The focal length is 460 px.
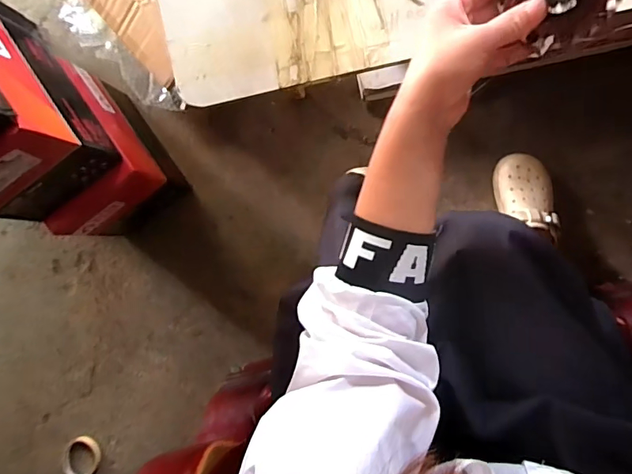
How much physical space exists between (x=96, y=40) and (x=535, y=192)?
885 mm

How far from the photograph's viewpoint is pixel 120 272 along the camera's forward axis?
104.1 cm

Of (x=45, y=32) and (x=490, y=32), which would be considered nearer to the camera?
(x=490, y=32)

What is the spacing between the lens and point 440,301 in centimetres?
42.6

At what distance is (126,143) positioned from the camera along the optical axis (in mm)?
837

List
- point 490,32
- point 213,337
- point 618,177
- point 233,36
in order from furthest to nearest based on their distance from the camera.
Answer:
1. point 213,337
2. point 618,177
3. point 233,36
4. point 490,32

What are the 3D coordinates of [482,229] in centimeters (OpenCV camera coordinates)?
(17.0, -0.8, 44.9)

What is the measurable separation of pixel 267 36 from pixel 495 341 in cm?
39.9

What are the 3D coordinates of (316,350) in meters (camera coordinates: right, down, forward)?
(0.001, 0.087, 0.351)

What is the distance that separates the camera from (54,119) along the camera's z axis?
66.9 cm

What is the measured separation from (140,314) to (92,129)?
1.448ft

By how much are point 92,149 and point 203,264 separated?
33.5cm

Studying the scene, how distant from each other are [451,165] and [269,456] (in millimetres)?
726

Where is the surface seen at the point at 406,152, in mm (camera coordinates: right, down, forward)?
(70, -64, 339)

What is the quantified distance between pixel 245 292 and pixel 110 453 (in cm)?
48.2

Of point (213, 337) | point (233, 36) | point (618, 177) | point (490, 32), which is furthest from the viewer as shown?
point (213, 337)

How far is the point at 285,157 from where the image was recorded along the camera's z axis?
966 mm

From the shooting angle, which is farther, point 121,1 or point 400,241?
point 121,1

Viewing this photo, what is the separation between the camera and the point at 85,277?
3.453ft

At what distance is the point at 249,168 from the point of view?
97.6 centimetres

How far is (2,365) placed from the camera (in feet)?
3.670

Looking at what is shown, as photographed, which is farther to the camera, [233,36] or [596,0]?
[233,36]

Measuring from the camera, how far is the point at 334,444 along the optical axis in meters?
0.282
